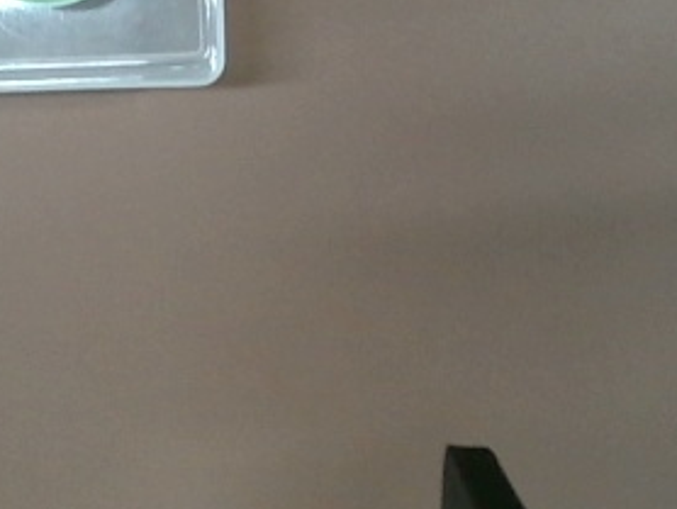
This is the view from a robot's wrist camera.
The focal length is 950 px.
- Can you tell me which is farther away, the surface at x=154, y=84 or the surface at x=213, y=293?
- the surface at x=213, y=293
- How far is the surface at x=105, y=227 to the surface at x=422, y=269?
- 22.3 centimetres
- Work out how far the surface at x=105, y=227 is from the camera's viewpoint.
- 64.7 centimetres
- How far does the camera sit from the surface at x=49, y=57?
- 61.7 centimetres
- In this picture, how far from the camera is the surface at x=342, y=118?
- 64.7 centimetres
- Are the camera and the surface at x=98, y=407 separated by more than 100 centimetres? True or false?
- false
